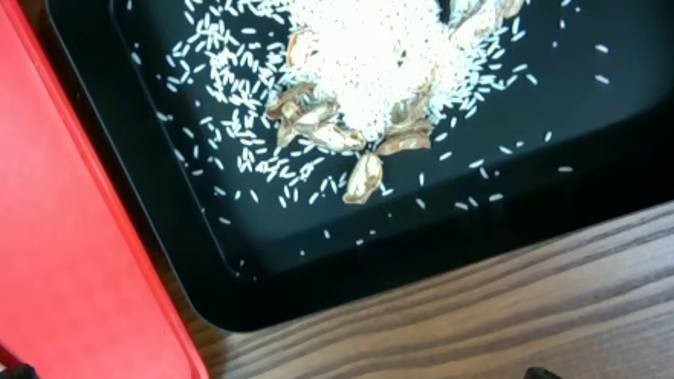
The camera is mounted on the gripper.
How far is pixel (268, 113) from me, looking through this camera (millimetres)? No need to be exact.
Roughly 236 mm.
Quick one: depth of pixel (257, 229) (millimetres)? No need to be exact.
Roughly 258 mm.
How far into the scene is pixel (581, 141), counting from the camera (millimetres)? No need to be exact.
Roughly 247 mm.
